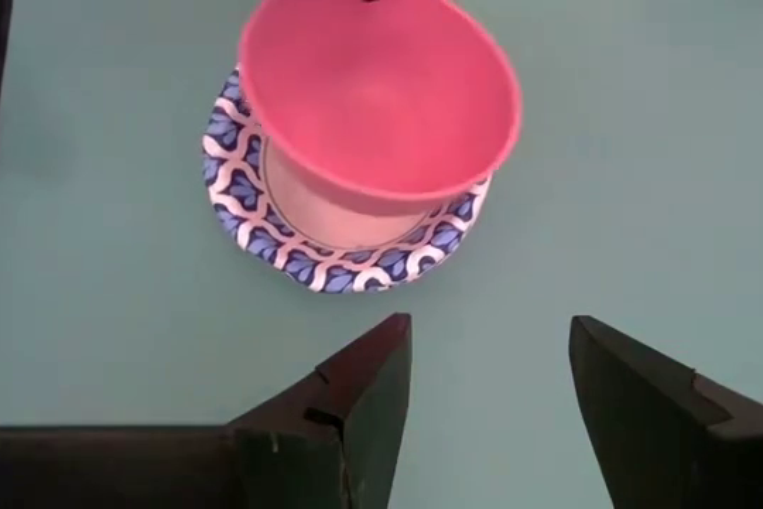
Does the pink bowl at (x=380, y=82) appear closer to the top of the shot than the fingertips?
Yes.
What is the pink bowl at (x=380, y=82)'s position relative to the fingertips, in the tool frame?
The move is 5.8 cm to the left, 5.8 cm up and 23.1 cm forward.
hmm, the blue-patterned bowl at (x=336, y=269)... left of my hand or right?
The answer is left.
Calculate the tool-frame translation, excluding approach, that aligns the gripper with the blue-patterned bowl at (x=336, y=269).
In the end effector's frame, pointing the fingers straight at the blue-patterned bowl at (x=336, y=269) calls for a shift of 8.4 cm to the left and 5.4 cm down.
